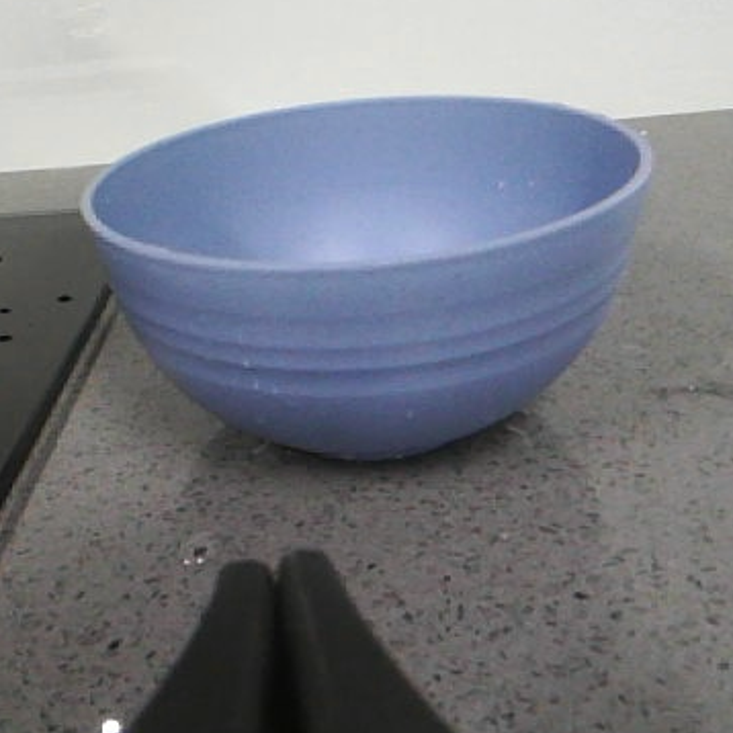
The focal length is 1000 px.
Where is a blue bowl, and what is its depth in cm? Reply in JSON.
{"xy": [363, 277], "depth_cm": 20.3}
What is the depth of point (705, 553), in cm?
22.8
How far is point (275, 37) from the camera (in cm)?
55.3
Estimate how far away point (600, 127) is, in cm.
28.7
